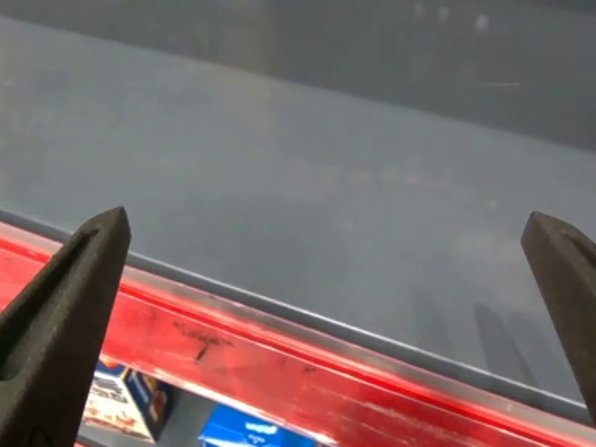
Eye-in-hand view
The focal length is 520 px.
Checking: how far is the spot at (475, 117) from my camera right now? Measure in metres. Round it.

approximately 0.28 metres

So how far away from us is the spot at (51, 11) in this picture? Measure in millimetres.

approximately 337 millimetres

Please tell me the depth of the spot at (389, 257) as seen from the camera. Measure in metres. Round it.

approximately 0.22 metres

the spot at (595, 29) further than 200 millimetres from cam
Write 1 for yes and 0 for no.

1

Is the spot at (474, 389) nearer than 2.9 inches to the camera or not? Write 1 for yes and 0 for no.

0

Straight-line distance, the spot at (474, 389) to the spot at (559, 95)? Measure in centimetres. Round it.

approximately 20 centimetres

